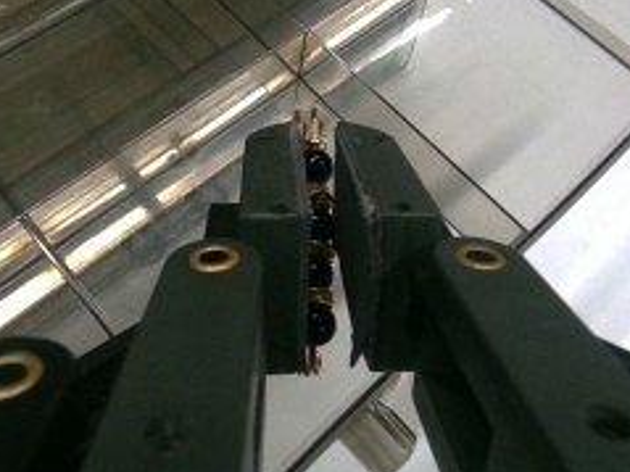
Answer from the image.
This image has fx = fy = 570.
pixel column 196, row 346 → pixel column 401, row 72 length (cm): 19.5
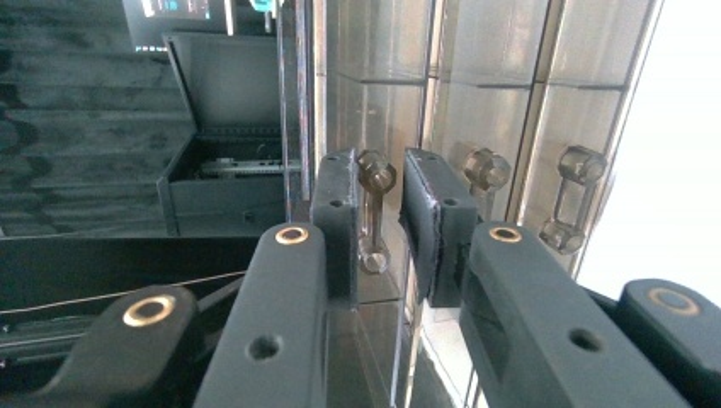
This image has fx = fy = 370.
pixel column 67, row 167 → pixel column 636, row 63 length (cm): 231.2
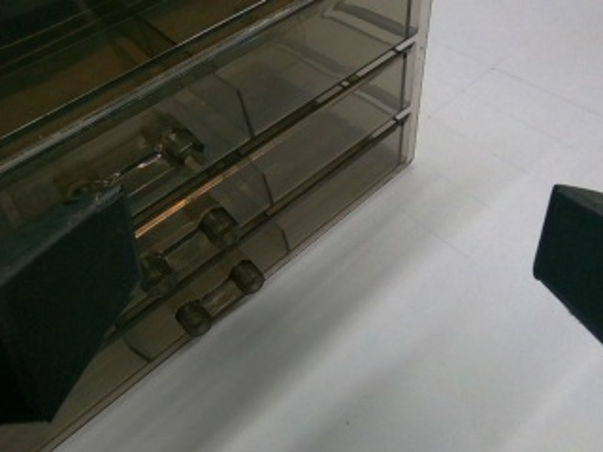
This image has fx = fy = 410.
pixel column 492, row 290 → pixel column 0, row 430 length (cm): 18.0
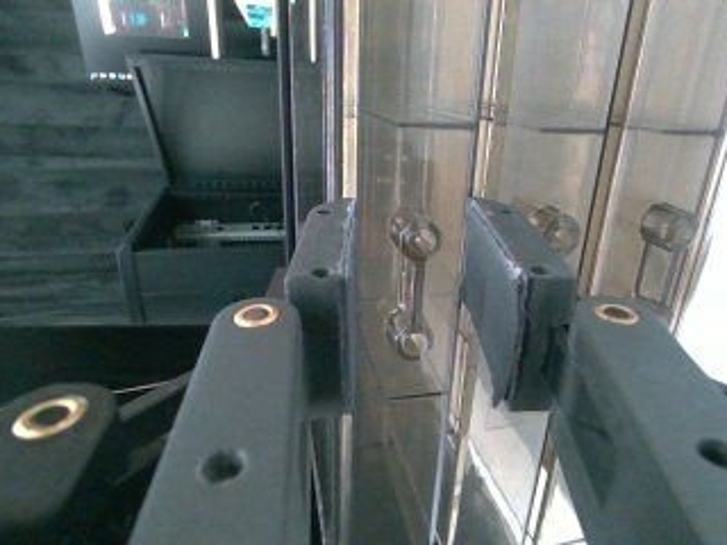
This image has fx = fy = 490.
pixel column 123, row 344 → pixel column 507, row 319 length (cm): 123.8
